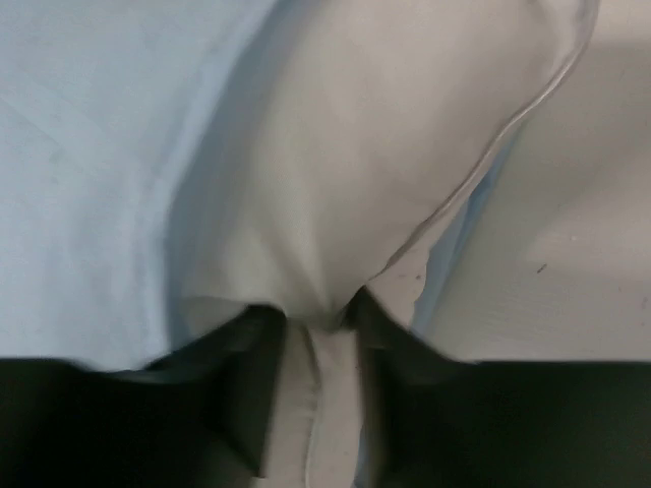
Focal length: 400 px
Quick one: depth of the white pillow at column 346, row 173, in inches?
6.7 inches

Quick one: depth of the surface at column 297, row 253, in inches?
5.7 inches

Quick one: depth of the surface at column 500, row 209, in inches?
8.7 inches

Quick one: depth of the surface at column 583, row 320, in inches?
7.9 inches

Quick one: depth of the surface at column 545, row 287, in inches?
8.3 inches

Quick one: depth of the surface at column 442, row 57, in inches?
7.3 inches

